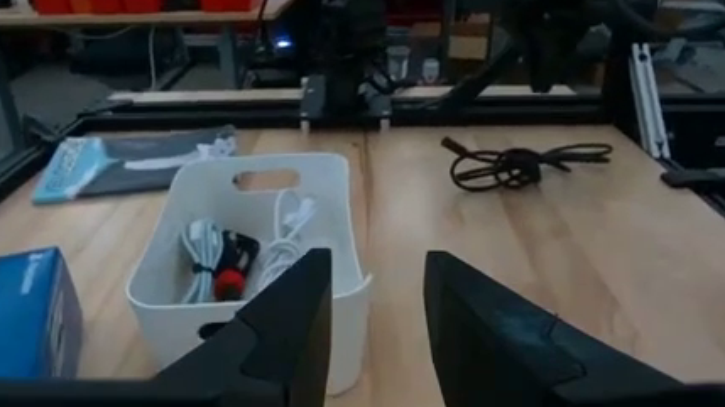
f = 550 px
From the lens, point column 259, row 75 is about 101 inches away.
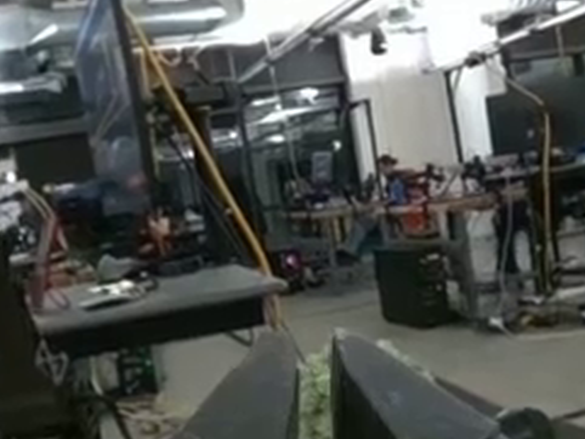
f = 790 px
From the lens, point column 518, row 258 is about 182 inches away.
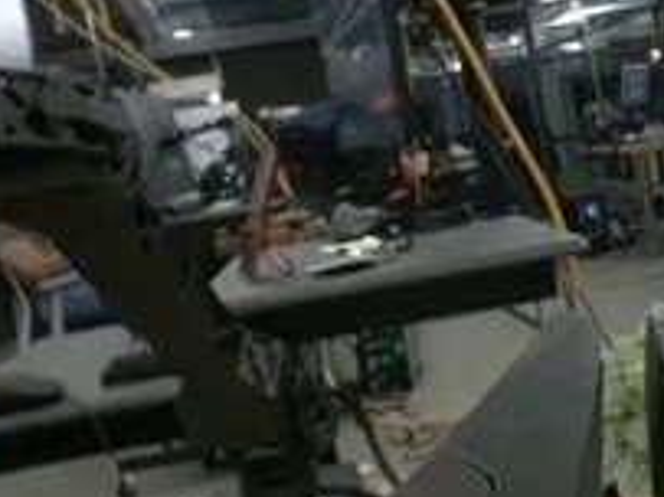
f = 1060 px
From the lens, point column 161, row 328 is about 26 inches away.
